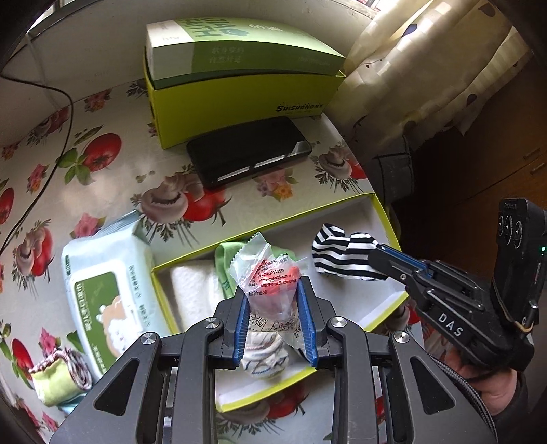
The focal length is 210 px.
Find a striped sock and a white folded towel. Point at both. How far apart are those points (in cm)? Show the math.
Striped sock: at (336, 251), depth: about 19.8 cm
White folded towel: at (191, 287), depth: about 17.4 cm
Difference in the image plane: about 13.8 cm
Depth difference = 19.8 - 17.4 = 2.4 cm
Distance = sqrt(difference in the image plane^2 + depth difference^2) = sqrt(13.8^2 + 2.4^2) = 14.0 cm
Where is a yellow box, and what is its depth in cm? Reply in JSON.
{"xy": [239, 92], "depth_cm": 20.8}
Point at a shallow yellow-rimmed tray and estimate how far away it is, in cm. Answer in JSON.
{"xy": [382, 219], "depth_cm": 26.1}
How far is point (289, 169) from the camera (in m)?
0.28
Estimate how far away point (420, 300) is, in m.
0.11
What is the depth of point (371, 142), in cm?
38.5
